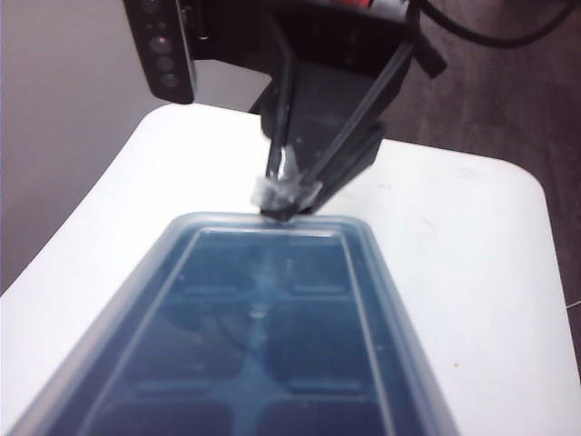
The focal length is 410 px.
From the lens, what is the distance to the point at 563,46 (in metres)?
2.277

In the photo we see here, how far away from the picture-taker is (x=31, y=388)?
27.8 cm

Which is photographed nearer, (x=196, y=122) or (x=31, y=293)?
(x=31, y=293)

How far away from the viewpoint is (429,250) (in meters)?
0.373

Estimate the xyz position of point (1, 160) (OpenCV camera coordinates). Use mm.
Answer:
(-467, -92, 649)

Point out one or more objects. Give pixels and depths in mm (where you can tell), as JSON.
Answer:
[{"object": "lid", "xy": [386, 282]}, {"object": "table", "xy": [463, 273], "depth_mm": 356}, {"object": "tray", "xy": [264, 364]}]

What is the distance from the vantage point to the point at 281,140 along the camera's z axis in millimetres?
144

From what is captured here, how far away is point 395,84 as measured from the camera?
0.156 metres

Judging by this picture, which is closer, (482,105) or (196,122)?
(196,122)

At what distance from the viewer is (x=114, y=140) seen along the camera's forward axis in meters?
0.859

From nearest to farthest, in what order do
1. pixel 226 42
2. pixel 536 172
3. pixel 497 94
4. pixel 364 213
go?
pixel 226 42 < pixel 364 213 < pixel 536 172 < pixel 497 94

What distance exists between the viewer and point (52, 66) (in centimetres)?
68.5

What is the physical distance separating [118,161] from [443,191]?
34.7 centimetres

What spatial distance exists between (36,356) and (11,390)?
0.084 ft

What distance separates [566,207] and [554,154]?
0.300 meters

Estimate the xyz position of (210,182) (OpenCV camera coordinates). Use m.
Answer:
(-0.092, -0.039, 0.429)

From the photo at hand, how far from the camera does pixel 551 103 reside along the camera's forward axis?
1.862 metres

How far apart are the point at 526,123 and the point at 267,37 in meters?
1.895
